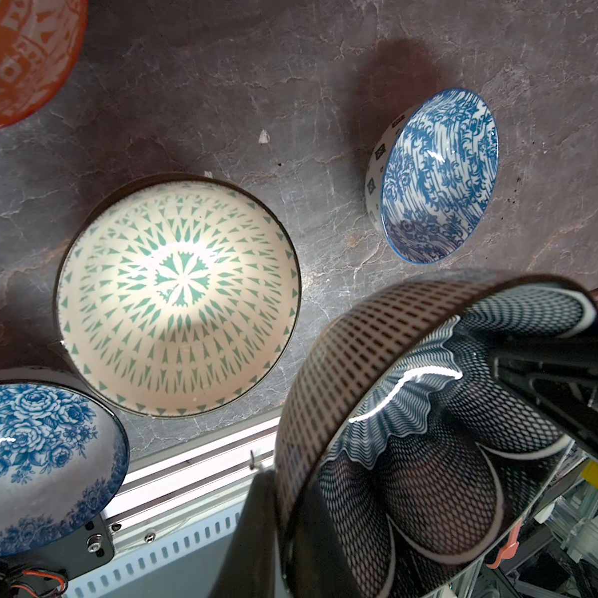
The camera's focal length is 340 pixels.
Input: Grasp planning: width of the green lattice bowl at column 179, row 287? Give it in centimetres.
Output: 11.5 cm
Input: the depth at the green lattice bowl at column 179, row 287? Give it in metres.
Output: 0.209 m
